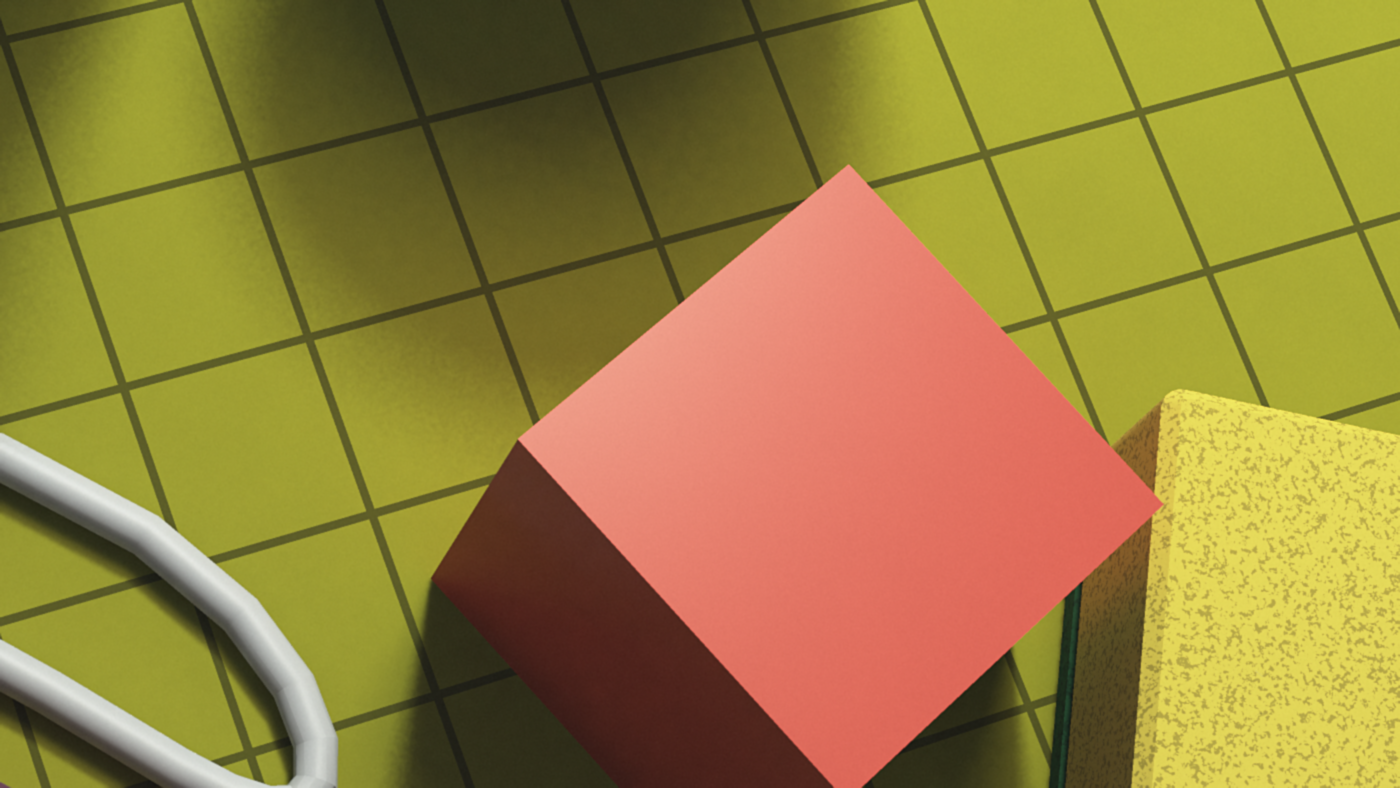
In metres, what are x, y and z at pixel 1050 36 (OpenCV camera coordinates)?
(0.051, -0.052, 0.526)

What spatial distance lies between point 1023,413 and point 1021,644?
61mm

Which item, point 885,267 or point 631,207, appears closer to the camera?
point 885,267

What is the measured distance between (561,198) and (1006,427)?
0.09 m

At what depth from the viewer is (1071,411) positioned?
17.39 inches

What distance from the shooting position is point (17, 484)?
0.46 m

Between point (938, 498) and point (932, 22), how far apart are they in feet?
0.36

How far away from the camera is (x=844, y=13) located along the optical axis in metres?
0.52

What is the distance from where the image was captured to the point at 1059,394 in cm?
44.2

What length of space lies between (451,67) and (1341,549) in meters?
0.14

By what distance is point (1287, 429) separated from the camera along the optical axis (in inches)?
18.60

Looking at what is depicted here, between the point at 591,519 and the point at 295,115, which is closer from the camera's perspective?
the point at 591,519

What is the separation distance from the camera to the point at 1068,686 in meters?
0.49

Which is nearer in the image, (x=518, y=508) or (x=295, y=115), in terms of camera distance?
(x=518, y=508)

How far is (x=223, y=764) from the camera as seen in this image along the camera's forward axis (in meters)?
0.46

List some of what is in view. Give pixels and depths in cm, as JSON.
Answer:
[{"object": "cube", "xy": [789, 516], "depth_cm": 42.8}]

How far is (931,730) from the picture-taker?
0.48 metres

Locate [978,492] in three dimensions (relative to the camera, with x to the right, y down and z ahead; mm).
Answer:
(34, 12, 435)
